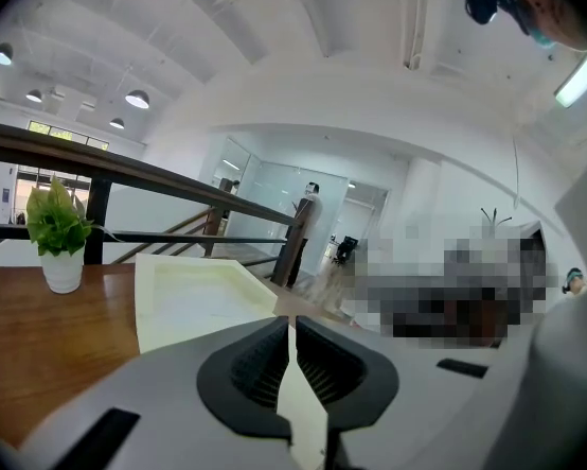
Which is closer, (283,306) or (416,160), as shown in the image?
(283,306)

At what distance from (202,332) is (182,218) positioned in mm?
2283

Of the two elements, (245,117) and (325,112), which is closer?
(325,112)

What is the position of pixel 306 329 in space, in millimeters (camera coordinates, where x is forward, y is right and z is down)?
(89, 8, 58)

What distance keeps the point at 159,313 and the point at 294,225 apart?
1373 mm

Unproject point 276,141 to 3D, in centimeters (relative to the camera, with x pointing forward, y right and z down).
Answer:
(393.9, -46.0, -250.1)

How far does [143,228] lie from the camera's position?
155.6 centimetres

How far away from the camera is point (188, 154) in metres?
2.729

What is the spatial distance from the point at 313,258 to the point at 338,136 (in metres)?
2.569

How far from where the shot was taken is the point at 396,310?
102 mm

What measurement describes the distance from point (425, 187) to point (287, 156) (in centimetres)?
317.8

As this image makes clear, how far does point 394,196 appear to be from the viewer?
308.7 centimetres

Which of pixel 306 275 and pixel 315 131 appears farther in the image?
pixel 306 275

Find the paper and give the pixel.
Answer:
(301, 418)

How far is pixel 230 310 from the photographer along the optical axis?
360 millimetres

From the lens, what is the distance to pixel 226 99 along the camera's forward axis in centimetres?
233.7

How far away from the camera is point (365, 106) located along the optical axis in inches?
59.58

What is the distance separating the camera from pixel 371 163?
10.527 ft
